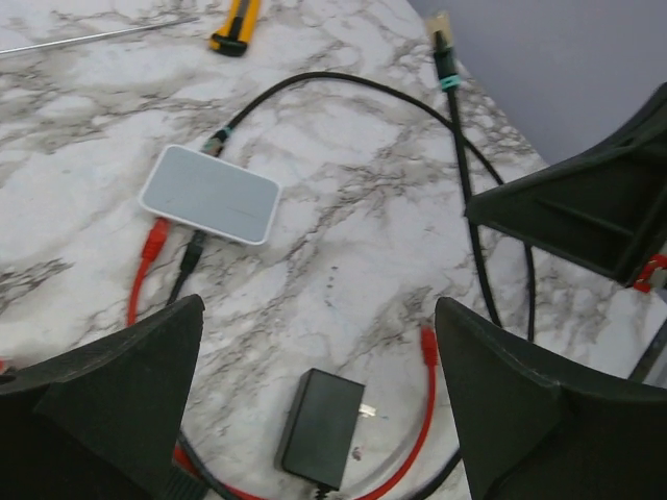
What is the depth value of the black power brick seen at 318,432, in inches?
roughly 11.0 in
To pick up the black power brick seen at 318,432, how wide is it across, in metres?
roughly 0.047 m
